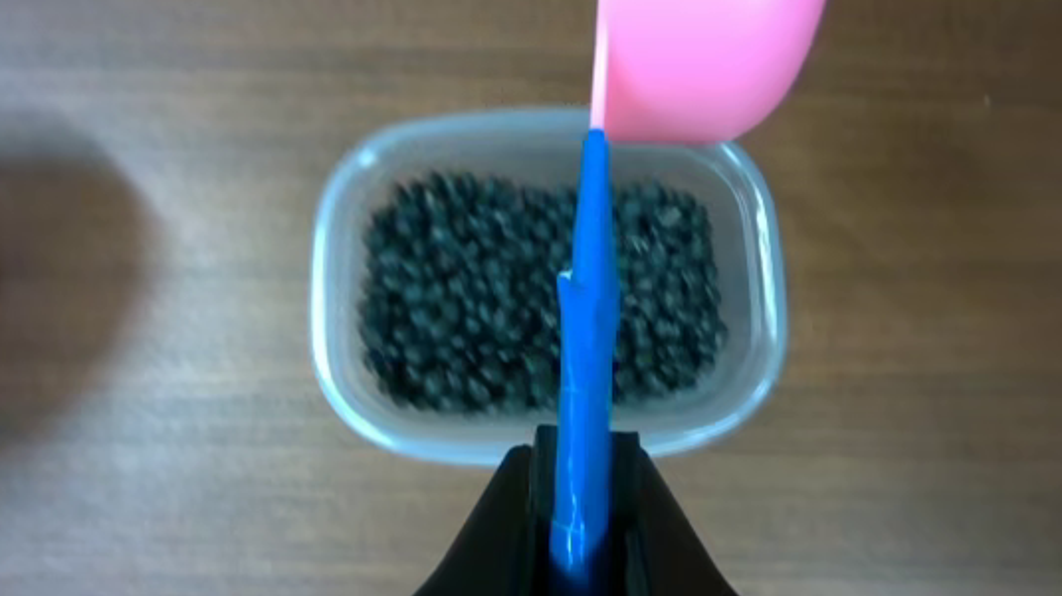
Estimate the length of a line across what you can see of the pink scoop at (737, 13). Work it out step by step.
True size ≈ 3.9 cm
Edges: (598, 5), (818, 19)
Size in pixels = √((818 − 598)² + (19 − 5)²) = 220 px
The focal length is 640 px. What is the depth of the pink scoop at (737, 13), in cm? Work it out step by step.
Distance from the camera = focal length × true size / size in pixels = 640 × 3.9 / 220 = 11.3 cm
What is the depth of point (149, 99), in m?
0.298
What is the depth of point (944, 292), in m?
0.301
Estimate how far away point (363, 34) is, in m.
0.311
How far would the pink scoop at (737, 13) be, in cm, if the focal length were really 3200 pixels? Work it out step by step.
Distance from the camera = focal length × true size / size in pixels = 3200 × 3.9 / 220 = 56.7 cm
